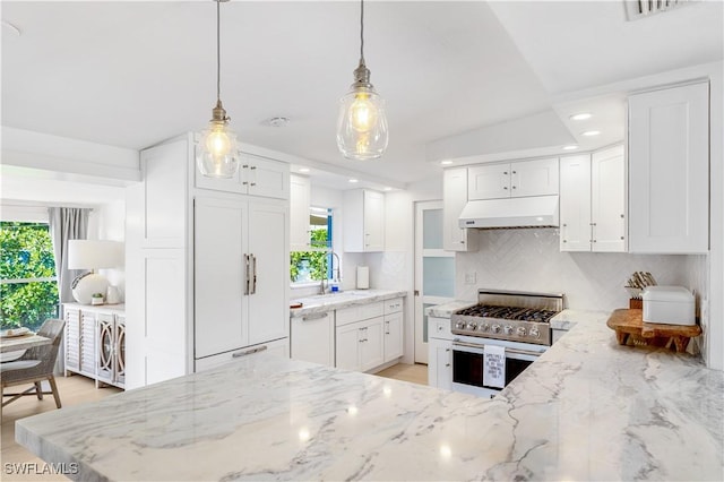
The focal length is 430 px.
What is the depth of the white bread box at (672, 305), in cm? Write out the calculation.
Opposite edges: (642, 305), (695, 305)
Physical size: about 26.9 cm
Size in the image = 695 - 642 = 53 px
Distance from the camera = focal length * physical size / size in the image = 430 * 26.9 / 53 = 218.2 cm
